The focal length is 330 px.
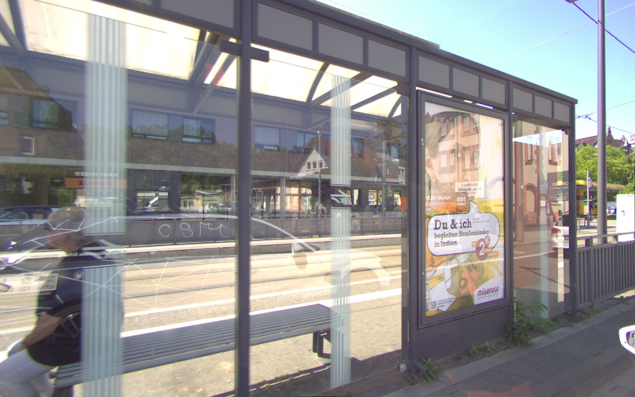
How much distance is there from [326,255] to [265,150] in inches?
592

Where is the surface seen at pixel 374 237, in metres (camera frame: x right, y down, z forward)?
(2.31, 1.50, 13.77)

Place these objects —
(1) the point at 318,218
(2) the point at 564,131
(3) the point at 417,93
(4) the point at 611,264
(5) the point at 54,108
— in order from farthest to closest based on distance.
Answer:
1. (1) the point at 318,218
2. (4) the point at 611,264
3. (2) the point at 564,131
4. (3) the point at 417,93
5. (5) the point at 54,108

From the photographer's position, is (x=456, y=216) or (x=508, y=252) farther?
(x=508, y=252)

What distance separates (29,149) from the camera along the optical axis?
1.43 metres

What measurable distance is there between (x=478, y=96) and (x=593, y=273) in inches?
129

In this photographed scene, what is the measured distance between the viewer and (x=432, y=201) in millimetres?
2760

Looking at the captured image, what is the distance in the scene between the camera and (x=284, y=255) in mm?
10222

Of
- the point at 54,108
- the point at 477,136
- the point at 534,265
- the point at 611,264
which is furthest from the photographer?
the point at 611,264

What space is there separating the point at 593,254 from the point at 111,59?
5.71m

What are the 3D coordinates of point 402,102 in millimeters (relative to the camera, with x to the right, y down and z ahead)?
(671, -770, 2661)

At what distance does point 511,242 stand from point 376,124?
2.31 m

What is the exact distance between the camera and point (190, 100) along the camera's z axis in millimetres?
3201

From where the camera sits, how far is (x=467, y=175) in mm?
3005

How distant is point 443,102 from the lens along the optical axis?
295cm

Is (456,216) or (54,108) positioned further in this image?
(456,216)

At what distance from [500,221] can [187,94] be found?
136 inches

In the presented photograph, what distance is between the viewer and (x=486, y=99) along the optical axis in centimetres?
315

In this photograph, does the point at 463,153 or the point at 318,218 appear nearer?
the point at 463,153

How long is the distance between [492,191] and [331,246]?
9.35 meters

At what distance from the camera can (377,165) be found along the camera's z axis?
29126mm

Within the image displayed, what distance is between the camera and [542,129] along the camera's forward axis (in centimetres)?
365

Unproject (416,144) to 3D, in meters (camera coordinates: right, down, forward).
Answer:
(0.78, -0.44, 2.63)
